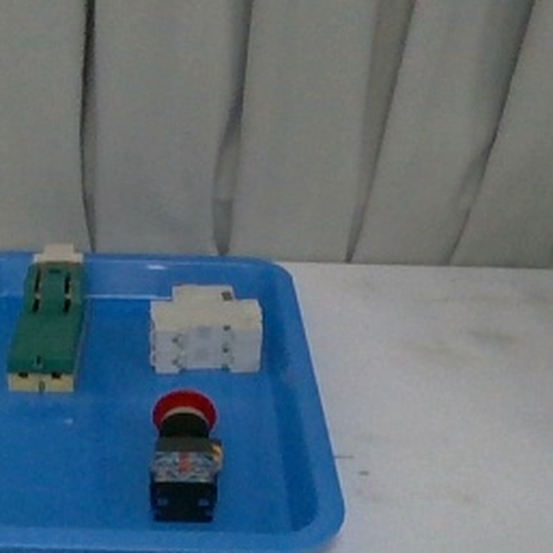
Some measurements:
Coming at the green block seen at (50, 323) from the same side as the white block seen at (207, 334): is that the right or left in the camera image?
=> right
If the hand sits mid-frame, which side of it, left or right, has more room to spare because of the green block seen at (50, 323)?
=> right
